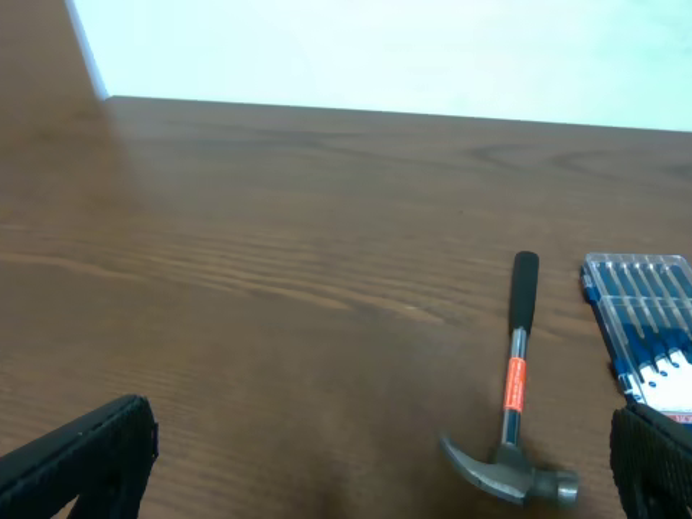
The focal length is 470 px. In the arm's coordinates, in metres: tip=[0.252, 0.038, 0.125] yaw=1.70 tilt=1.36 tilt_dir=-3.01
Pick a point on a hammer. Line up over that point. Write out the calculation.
Hammer: pixel (508, 477)
Spot straight below the gripper: below the picture
Gap right in the picture ≈ 0.055 m
Gap up in the picture ≈ 0.051 m
Picture right, in the arm's axes = (cos(yaw), sin(yaw)) = (cos(1.70), sin(1.70)) = (-0.129, 0.992)
Picture up, in the arm's axes = (-sin(yaw), cos(yaw)) = (-0.992, -0.129)
Move = gap right × picture right + gap up × picture up = 0.055 × (-0.129, 0.992) + 0.051 × (-0.992, -0.129) = (-0.058, 0.048) m
New position = tip + move = (0.252, 0.038) + (-0.058, 0.048) = (0.194, 0.086) m
Distance to move = √((-0.058)² + 0.048²) = 0.075 m
Already lined up (within 0.02 m)? 0.075 ≥ 0.02, so no
